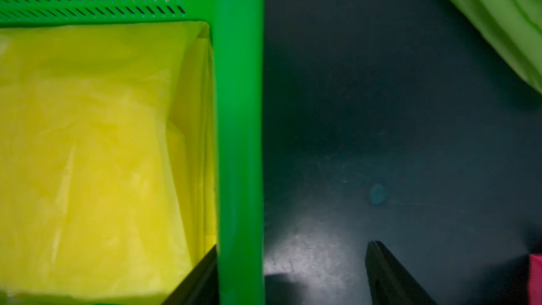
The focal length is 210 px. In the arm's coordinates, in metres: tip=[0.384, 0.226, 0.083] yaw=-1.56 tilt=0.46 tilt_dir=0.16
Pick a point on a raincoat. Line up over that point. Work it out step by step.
Raincoat: at (85, 149)
Spot straight below the gripper: (297, 206)
Error right in the image ~ -0.136 m
Error up in the image ~ 0.043 m
Image right, in the arm's axes = (cos(yaw), sin(yaw)) = (cos(-1.56), sin(-1.56)) = (0.011, -1.000)
Image up, in the arm's axes = (-sin(yaw), cos(yaw)) = (1.000, 0.011)
Move = error right * image right + error up * image up = -0.136 * (0.011, -1.000) + 0.043 * (1.000, 0.011) = (0.042, 0.136) m
Goal = tip + move = (0.384, 0.226) + (0.042, 0.136) = (0.426, 0.362) m
Length of the move = sqrt(0.042**2 + 0.136**2) = 0.142 m
Lined up already (within 0.02 m)? 0.142 >= 0.02, so no
